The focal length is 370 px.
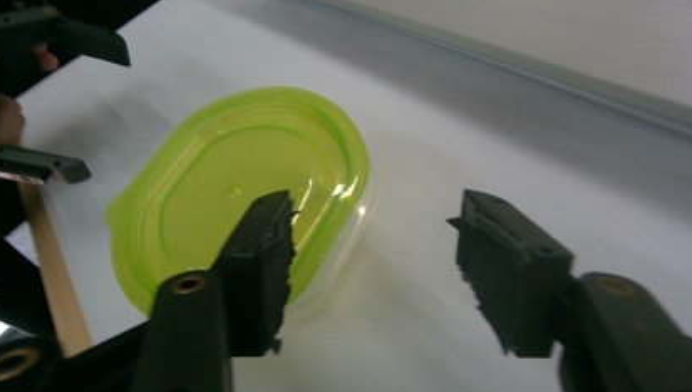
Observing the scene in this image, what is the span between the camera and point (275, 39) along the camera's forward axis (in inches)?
11.61

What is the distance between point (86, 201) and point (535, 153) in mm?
294

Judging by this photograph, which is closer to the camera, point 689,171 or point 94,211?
point 689,171

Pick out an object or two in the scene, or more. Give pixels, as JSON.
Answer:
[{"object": "tub", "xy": [242, 180]}]

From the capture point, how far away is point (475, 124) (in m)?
0.197

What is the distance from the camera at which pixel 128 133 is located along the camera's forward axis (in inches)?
11.38

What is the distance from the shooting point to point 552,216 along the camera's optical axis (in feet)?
0.528

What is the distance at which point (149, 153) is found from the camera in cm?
26.8

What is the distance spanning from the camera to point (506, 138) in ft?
0.614

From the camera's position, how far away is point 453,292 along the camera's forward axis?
158 millimetres

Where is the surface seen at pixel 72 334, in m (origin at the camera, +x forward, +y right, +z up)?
(0.206, -0.156, -0.079)

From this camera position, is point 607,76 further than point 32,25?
No

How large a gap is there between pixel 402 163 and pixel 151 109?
0.724 ft

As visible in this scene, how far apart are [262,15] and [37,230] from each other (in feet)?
0.799

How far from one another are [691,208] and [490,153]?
3.19 inches

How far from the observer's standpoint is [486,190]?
17.7 centimetres

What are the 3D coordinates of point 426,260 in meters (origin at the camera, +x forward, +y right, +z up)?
(0.168, 0.037, -0.030)

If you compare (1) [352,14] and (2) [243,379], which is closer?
(2) [243,379]
